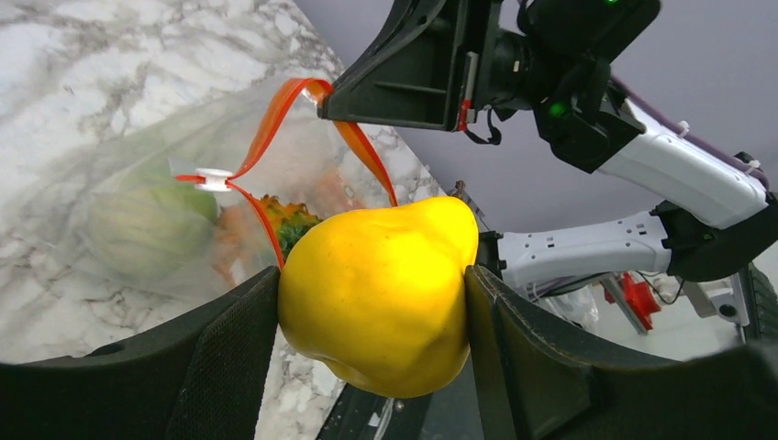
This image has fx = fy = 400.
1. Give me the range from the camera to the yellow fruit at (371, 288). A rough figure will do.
Somewhere near 118 millimetres.
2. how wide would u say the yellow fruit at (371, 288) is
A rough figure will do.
60 millimetres, roughly.
